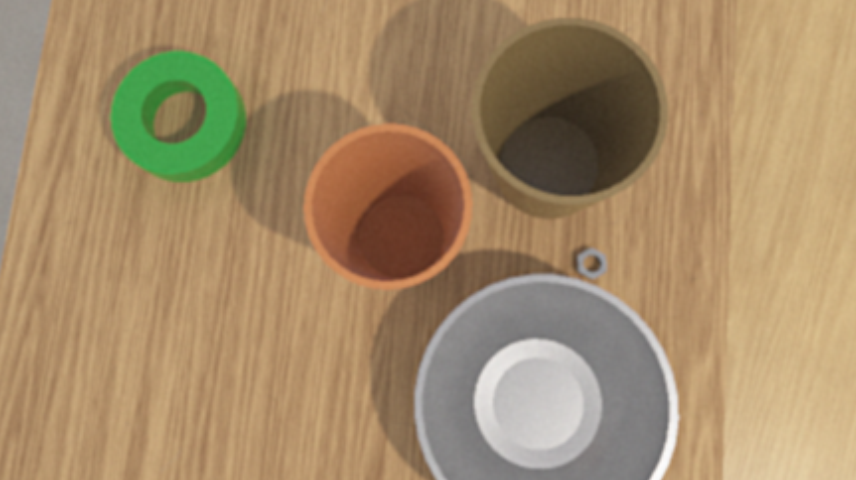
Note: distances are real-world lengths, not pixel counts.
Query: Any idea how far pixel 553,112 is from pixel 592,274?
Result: 8 centimetres
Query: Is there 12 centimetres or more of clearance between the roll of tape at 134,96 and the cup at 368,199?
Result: No
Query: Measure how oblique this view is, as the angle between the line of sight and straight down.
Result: 9 degrees
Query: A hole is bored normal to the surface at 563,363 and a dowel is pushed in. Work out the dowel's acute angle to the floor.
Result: 87 degrees
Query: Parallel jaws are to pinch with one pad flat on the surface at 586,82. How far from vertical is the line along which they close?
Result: 83 degrees
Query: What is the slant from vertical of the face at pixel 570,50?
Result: 7 degrees
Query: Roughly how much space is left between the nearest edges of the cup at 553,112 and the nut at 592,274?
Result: 2 centimetres
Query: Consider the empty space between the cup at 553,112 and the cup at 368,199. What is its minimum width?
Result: 1 centimetre
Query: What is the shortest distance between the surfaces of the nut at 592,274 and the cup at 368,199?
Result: 6 centimetres
